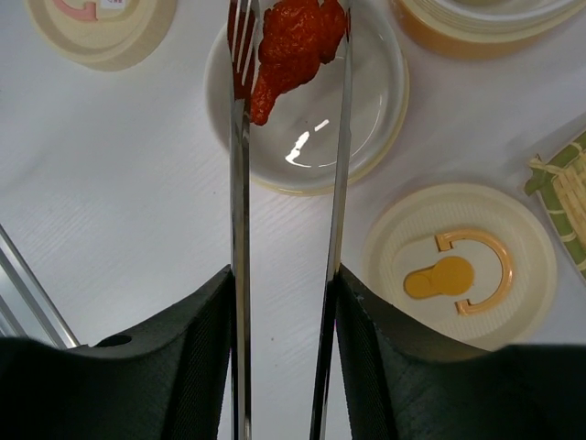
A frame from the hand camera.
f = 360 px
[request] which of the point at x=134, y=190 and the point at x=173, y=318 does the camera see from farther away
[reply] the point at x=134, y=190
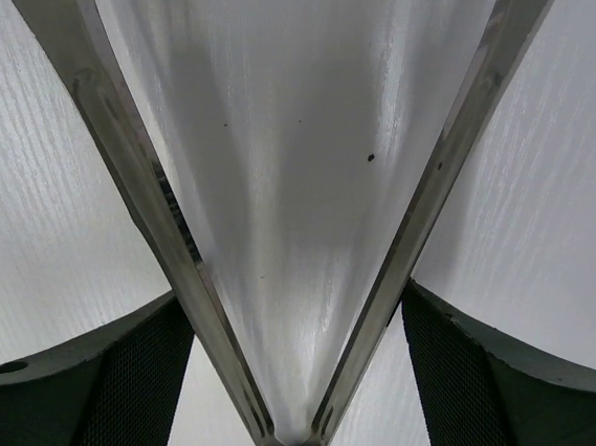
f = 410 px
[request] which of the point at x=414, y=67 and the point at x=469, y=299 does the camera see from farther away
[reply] the point at x=469, y=299
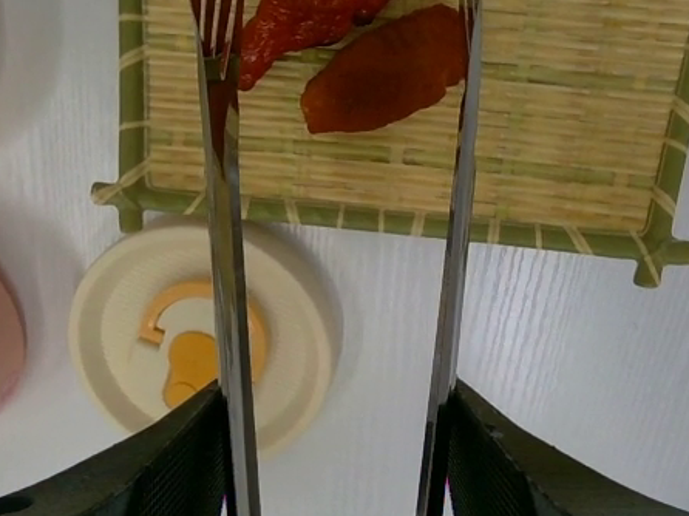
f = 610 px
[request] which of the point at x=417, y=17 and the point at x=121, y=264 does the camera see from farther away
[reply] the point at x=121, y=264
